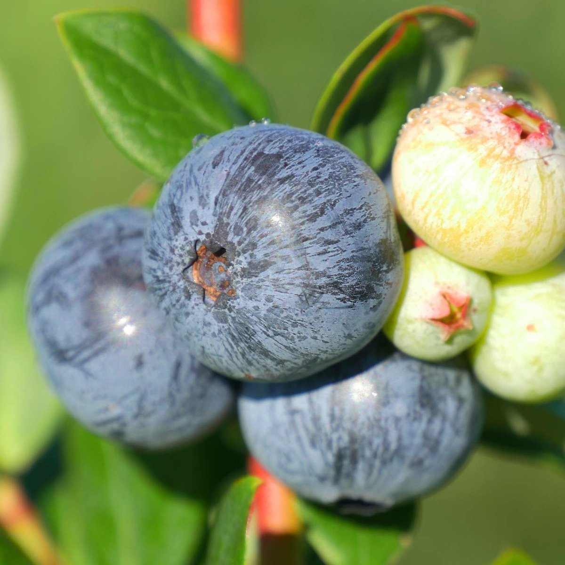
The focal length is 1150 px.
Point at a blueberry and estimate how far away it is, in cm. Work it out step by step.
Position in the image: (274, 253)
Edges: (189, 156), (358, 348)
Apparent span = √((358 - 189)² + (348 - 156)²) = 256 px
Actual span ≈ 1.5 cm
Depth = focal length × actual span / apparent span = 1150 × 1.5 / 256 = 6.7 cm
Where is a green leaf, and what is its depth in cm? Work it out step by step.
Position in the image: (145, 86)
Edges: (68, 12), (213, 133)
Apparent span = √((213 - 68)² + (133 - 12)²) = 189 px
Actual span ≈ 1.3 cm
Depth = focal length × actual span / apparent span = 1150 × 1.3 / 189 = 7.9 cm
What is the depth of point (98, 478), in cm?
9.5
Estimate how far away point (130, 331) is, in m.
0.077
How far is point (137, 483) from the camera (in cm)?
9.5
